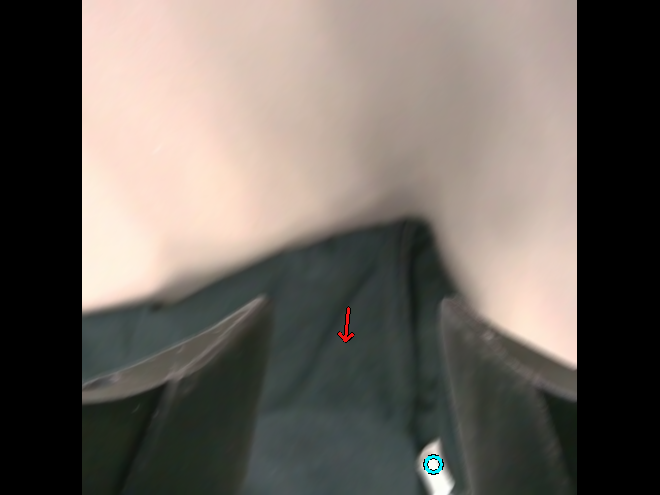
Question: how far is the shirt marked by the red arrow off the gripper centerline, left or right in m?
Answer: left 0.006 m

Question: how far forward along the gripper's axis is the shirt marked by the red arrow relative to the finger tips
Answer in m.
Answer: roughly 0.015 m

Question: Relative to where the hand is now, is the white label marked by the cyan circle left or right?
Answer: right

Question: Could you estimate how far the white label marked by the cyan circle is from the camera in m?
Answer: roughly 0.204 m

